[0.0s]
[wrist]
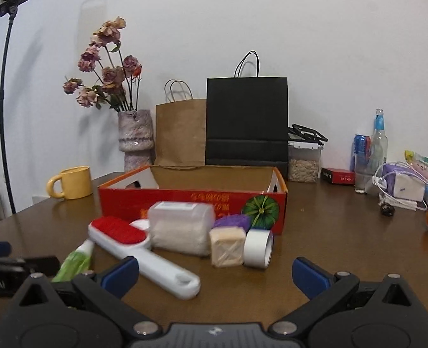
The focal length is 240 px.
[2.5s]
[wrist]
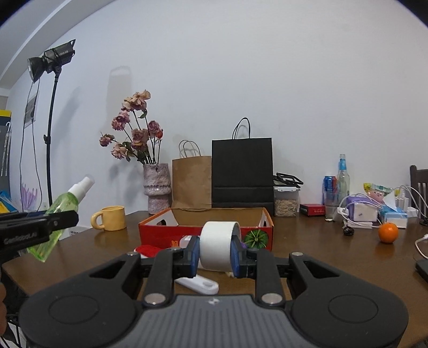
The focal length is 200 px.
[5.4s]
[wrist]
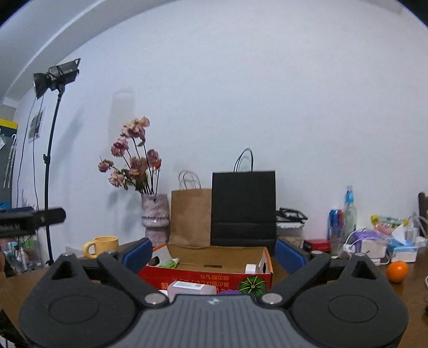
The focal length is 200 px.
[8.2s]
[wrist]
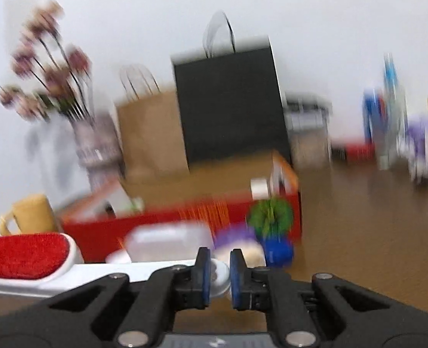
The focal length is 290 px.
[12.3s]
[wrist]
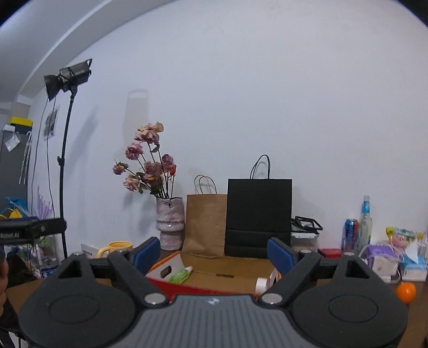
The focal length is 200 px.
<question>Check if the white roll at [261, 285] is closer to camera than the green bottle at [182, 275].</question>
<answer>Yes</answer>
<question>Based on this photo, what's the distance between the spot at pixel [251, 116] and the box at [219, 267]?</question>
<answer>652 mm</answer>
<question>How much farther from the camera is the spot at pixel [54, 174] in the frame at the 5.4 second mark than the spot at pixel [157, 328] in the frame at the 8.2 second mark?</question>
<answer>1182 mm</answer>
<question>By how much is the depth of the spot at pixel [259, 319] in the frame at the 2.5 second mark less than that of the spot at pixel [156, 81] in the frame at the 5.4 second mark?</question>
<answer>958 mm</answer>
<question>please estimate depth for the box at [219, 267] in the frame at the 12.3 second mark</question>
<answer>611 mm</answer>
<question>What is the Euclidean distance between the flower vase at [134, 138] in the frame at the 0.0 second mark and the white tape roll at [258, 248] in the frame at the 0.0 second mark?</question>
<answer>664 mm</answer>
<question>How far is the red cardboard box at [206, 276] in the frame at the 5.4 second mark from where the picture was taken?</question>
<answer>383 mm</answer>
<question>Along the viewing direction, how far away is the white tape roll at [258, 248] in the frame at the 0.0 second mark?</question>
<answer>256 mm</answer>
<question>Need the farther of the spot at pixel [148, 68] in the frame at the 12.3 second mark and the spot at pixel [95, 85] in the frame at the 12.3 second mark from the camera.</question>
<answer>The spot at pixel [95, 85] in the frame at the 12.3 second mark</answer>
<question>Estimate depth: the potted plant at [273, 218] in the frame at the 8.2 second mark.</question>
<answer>333 mm</answer>
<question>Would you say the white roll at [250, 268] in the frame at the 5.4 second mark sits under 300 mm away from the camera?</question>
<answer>No</answer>
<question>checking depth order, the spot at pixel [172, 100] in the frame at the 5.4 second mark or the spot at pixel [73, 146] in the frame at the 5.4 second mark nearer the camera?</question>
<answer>The spot at pixel [172, 100] in the frame at the 5.4 second mark</answer>
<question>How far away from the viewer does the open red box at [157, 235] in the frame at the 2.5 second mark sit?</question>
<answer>467 mm</answer>
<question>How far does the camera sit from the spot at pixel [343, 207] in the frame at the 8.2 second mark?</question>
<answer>413 mm</answer>
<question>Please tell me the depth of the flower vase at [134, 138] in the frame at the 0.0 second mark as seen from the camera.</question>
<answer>794 mm</answer>
